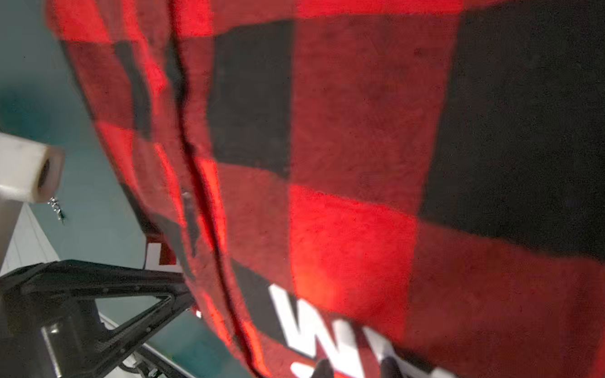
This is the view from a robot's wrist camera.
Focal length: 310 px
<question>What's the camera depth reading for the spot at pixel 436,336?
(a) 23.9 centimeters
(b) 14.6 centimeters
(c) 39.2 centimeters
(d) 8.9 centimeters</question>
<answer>(d)</answer>
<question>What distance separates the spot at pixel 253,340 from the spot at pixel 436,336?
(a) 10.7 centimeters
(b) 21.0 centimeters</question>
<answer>(a)</answer>
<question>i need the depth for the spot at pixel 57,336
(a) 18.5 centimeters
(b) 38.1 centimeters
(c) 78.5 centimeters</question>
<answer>(a)</answer>
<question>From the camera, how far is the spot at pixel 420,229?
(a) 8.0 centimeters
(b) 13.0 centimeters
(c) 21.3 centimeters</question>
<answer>(a)</answer>
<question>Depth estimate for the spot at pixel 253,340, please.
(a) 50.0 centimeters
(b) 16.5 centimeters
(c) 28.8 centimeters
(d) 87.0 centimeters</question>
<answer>(b)</answer>
